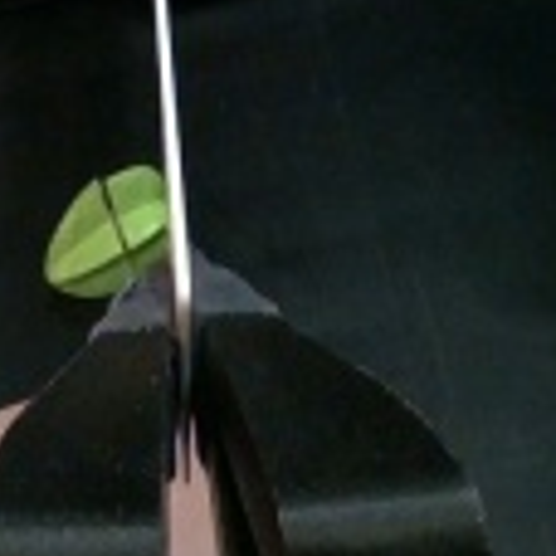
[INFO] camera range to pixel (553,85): 53 cm
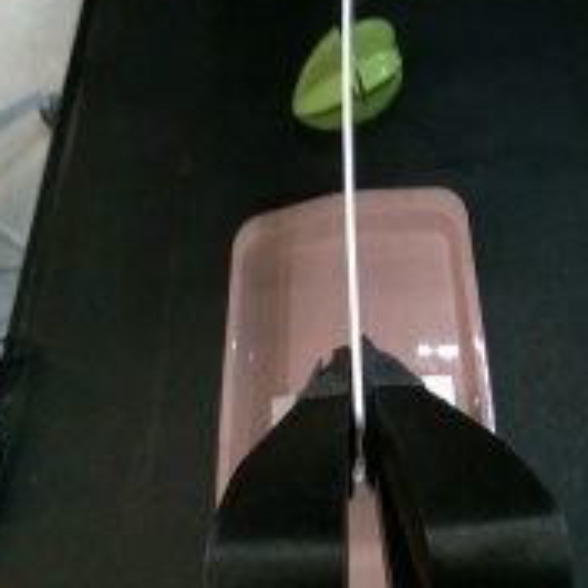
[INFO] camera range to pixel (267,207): 38 cm
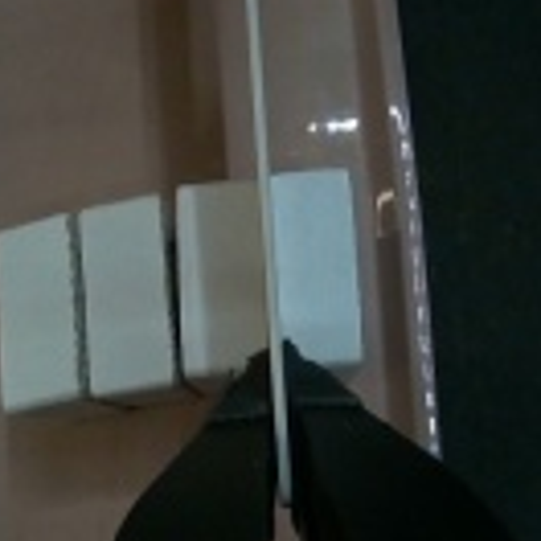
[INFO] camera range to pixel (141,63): 22 cm
